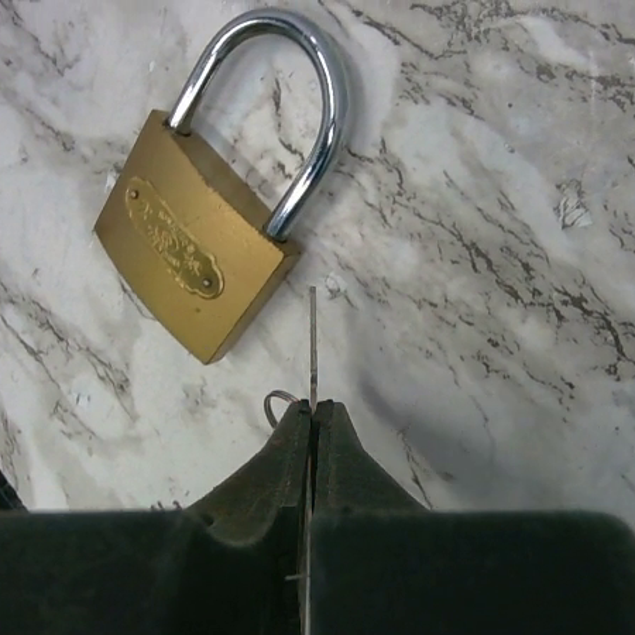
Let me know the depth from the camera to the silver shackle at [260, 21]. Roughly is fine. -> 0.15 m
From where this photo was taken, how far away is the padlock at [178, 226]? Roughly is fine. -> 0.17 m
